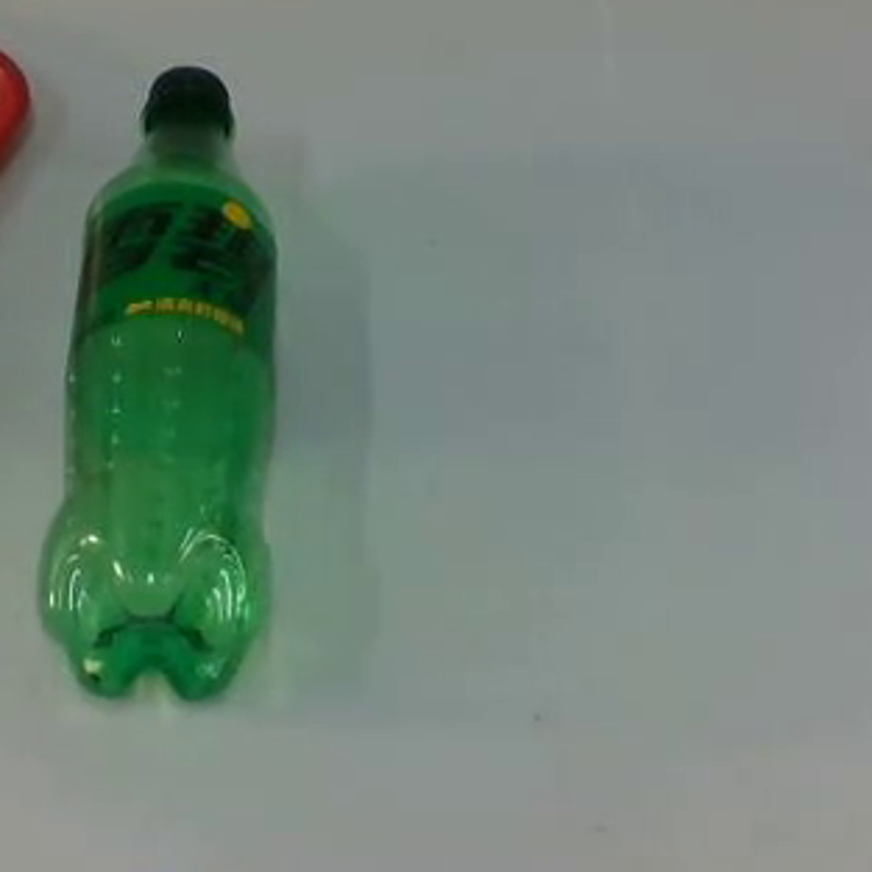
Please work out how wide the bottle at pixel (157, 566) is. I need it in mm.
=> That'd be about 58 mm.
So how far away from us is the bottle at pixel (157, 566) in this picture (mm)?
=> About 441 mm from the camera.
